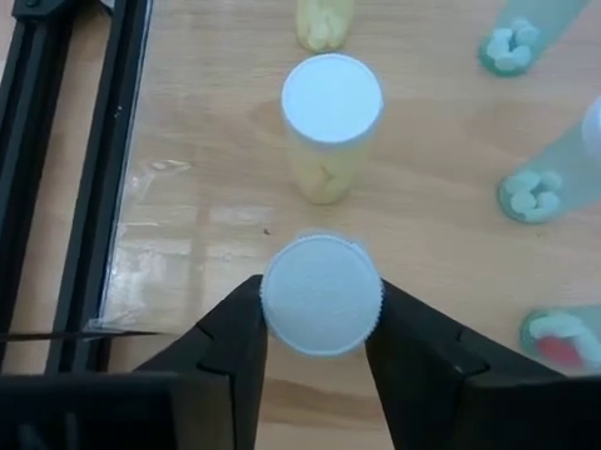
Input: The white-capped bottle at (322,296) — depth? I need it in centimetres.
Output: About 8.9 centimetres.
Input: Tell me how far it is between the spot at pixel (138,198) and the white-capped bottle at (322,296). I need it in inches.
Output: Around 4.3 inches, point to point.
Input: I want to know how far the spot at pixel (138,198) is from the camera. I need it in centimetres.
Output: It's roughly 16.7 centimetres from the lens.
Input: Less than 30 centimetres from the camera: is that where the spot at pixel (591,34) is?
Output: Yes
